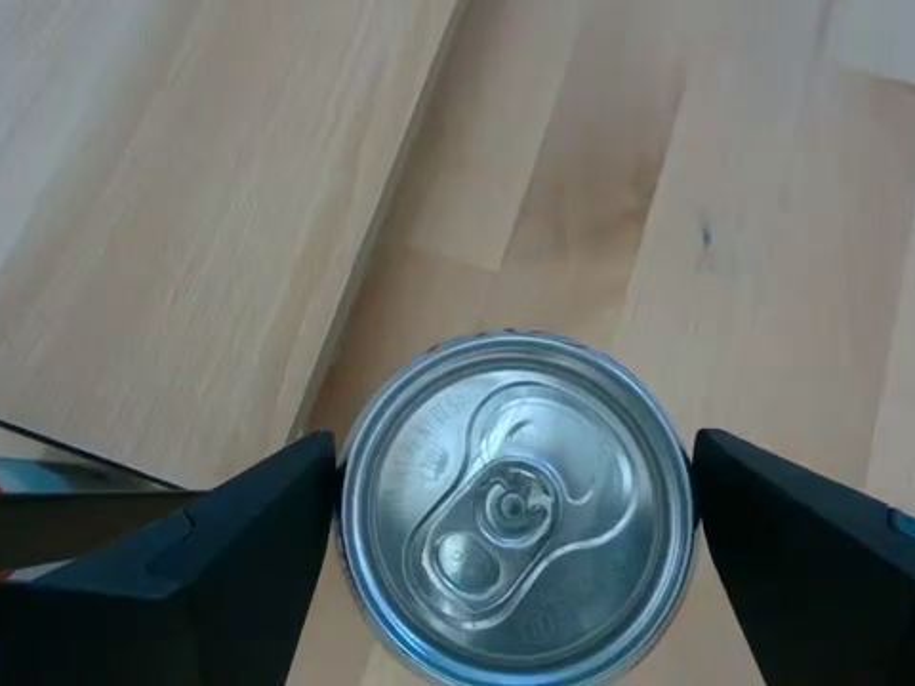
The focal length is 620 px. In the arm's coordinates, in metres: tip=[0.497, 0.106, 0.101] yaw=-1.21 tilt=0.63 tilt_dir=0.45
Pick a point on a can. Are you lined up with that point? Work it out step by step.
Can: at (513, 505)
Spot straight below the gripper: (504, 457)
Offset right in the image ≈ 0.001 m
Offset up in the image ≈ -0.009 m
Image right, in the arm's axes = (cos(yaw), sin(yaw)) = (cos(-1.21), sin(-1.21)) = (0.353, -0.936)
Image up, in the arm's axes = (-sin(yaw), cos(yaw)) = (0.936, 0.353)
Move = offset right × image right + offset up × image up = 0.001 × (0.353, -0.936) + (-0.009) × (0.936, 0.353) = (-0.008, -0.004) m
New position = tip + move = (0.497, 0.106) + (-0.008, -0.004) = (0.489, 0.102) m
Length of the move = √((-0.008)² + (-0.004)²) = 0.009 m
Lined up (within 0.02 m)? 0.009 < 0.02, so yes
